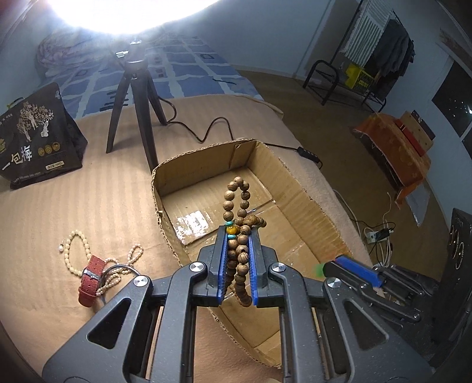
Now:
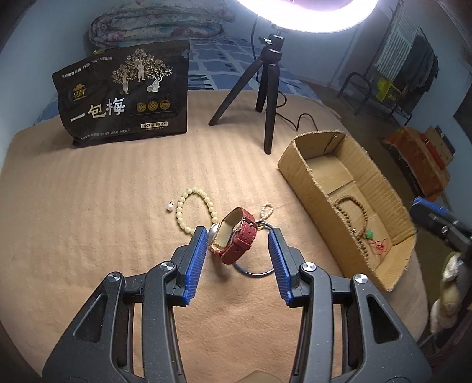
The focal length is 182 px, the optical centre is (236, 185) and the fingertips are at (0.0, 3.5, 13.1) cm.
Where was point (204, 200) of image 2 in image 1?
[83, 242]
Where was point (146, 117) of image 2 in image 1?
[47, 159]
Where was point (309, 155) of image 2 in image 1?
[201, 176]
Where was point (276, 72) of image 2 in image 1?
[139, 87]
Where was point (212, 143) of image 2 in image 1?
[99, 177]
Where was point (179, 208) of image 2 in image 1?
[66, 250]
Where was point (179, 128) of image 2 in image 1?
[74, 164]
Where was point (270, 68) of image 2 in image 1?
[133, 83]
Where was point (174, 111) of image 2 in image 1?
[64, 150]
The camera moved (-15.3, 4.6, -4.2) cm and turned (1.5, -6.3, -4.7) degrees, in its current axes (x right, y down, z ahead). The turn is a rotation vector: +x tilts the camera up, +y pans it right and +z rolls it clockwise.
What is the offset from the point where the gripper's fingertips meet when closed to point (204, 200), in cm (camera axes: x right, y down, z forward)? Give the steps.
Match in image 1: (83, 242)
Lens distortion: too large to triangulate
Estimated depth ≈ 23.4 cm
Right of the camera = (x - centre x) × depth / focal length = (204 - 236) × 23.4 / 182 = -4.1 cm
Down from the camera = (y - centre y) × depth / focal length = (200 - 185) × 23.4 / 182 = 1.9 cm
Offset = (right, down, depth) - fingertips = (-4.1, 1.9, 23.4) - (0.0, 3.5, 13.1) = (-4.1, -1.6, 10.3) cm
If I closed now, would that point be between the fingertips? no
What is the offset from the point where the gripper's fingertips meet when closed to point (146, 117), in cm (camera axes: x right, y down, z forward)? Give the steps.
Match in image 1: (47, 159)
Lens distortion: too large to triangulate
Estimated depth ≈ 25.4 cm
Right of the camera ≈ -14.6 cm
Down from the camera ≈ -11.0 cm
Offset = (right, down, depth) - fingertips = (-14.6, -11.0, 25.4) - (0.0, 3.5, 13.1) = (-14.6, -14.5, 12.3) cm
If I closed now, would that point be between the fingertips? no
